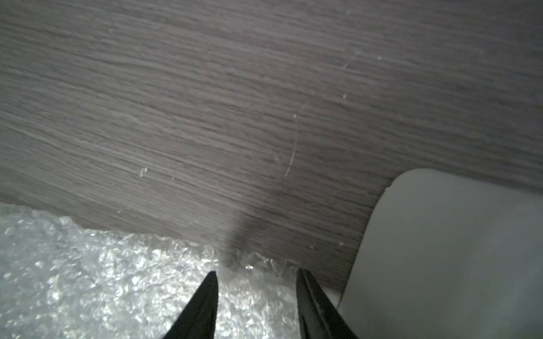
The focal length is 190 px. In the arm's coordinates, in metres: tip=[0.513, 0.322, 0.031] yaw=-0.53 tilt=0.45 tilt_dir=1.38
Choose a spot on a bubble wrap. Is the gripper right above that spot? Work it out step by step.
Bubble wrap: pixel (89, 283)
Spot straight below the gripper: (267, 272)
Gap right in the picture ≈ -0.113 m
Gap up in the picture ≈ -0.017 m
Picture right, in the arm's axes = (cos(yaw), sin(yaw)) = (cos(-0.53), sin(-0.53)) = (0.863, -0.506)
Picture up, in the arm's axes = (-sin(yaw), cos(yaw)) = (0.506, 0.863)
Move = gap right × picture right + gap up × picture up = -0.113 × (0.863, -0.506) + (-0.017) × (0.506, 0.863) = (-0.106, 0.043) m
Goal = tip + move = (0.513, 0.322) + (-0.106, 0.043) = (0.407, 0.365) m
Length of the move = √((-0.106)² + 0.043²) = 0.114 m
Lined up (within 0.02 m)? 0.114 ≥ 0.02, so no
